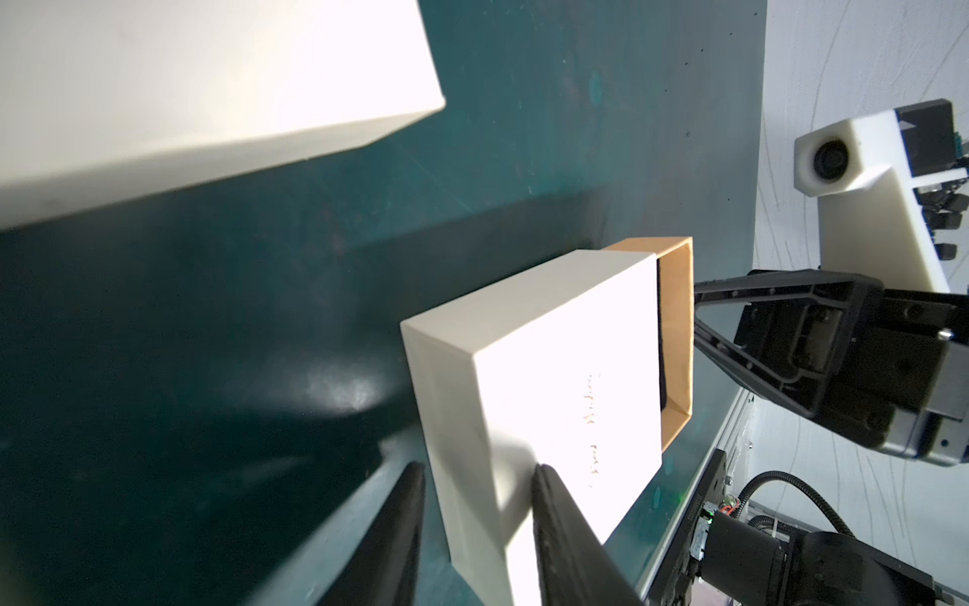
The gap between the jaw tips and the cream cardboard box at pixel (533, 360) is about 4 centimeters.
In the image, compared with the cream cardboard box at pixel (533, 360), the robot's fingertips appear lower.
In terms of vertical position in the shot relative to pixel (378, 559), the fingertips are further up.
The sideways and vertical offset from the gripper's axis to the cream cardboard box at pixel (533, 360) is 1 centimeter right and 3 centimeters up.
